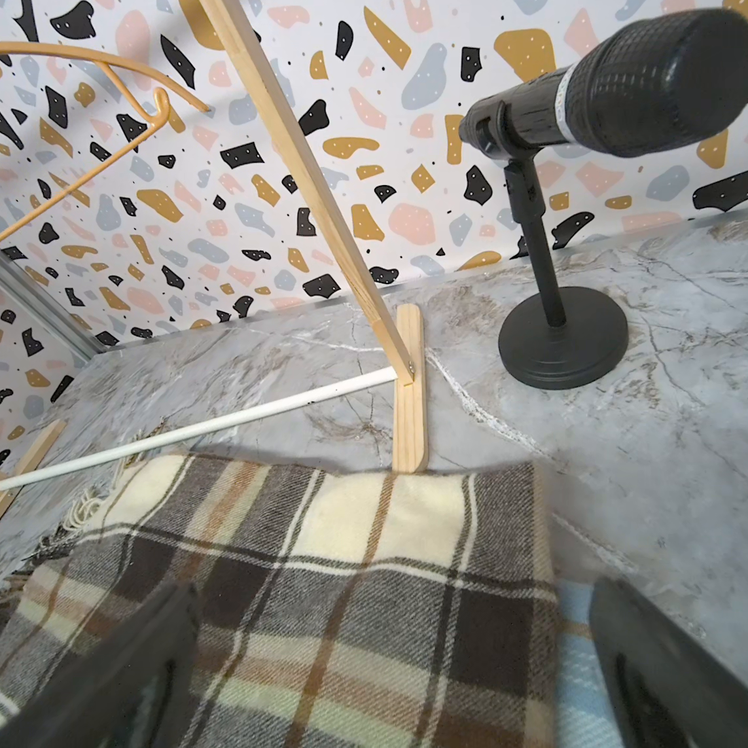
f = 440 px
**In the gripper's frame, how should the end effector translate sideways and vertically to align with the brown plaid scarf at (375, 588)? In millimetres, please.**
Move 16 millimetres to the left and 160 millimetres down.

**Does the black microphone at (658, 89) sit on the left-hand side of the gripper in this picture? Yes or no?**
No.

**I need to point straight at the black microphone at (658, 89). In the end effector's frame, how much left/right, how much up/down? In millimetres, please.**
The in-plane displacement from the gripper axis to the black microphone at (658, 89) amounts to 85 millimetres to the right and 96 millimetres up.

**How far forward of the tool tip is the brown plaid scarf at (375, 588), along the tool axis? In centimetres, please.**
12.3 centimetres from the fingertips.

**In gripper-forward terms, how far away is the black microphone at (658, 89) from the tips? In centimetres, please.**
The black microphone at (658, 89) is 10.6 centimetres ahead.

